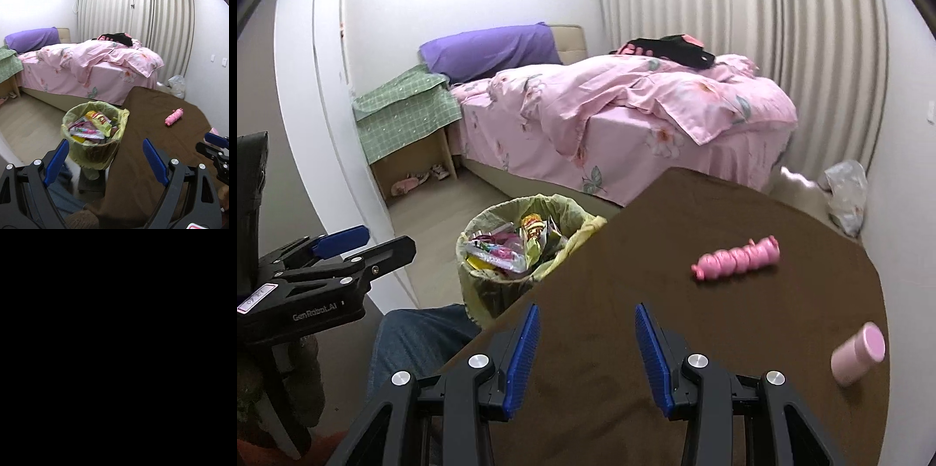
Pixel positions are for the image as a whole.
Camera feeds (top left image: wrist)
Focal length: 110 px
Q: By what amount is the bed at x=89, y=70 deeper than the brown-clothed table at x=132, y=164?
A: around 433 mm
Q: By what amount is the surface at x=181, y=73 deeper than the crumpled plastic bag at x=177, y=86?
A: around 276 mm
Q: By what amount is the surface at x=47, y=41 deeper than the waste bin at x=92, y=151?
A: around 1120 mm
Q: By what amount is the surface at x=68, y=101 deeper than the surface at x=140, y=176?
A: around 724 mm
